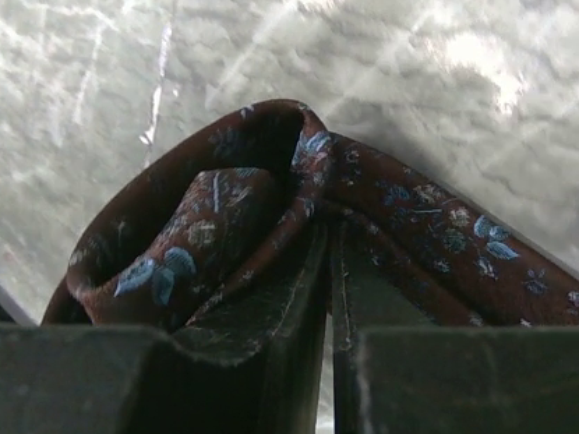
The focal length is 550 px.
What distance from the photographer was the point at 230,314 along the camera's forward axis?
3.42 inches

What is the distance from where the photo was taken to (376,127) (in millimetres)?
136

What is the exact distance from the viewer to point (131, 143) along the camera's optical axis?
0.20 meters

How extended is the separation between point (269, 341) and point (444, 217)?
0.07 m

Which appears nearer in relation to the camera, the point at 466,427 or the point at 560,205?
the point at 466,427

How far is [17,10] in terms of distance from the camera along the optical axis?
223 millimetres

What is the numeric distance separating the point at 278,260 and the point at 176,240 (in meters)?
0.02

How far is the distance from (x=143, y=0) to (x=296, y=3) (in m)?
0.06

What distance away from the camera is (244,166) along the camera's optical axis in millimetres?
140

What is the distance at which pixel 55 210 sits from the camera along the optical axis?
26.3 cm

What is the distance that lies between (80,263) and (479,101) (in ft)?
0.32

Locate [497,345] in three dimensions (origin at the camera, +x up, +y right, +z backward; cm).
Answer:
(-0.8, 1.3, -3.4)

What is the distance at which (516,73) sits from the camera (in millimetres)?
109

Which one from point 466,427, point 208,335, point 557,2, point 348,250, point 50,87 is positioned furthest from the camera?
point 50,87

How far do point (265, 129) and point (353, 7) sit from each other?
3.7cm

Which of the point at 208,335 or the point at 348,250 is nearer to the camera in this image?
the point at 208,335

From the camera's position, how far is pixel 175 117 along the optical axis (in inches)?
7.27

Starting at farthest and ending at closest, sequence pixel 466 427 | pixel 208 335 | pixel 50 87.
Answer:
1. pixel 50 87
2. pixel 208 335
3. pixel 466 427

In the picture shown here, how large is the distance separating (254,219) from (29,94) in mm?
165

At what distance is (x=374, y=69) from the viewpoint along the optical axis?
0.426 feet

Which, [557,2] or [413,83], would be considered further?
[413,83]

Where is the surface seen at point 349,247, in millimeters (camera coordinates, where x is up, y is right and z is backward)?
(-7, 14, -123)

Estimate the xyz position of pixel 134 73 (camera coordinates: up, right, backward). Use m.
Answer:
(0.049, -0.053, -0.190)
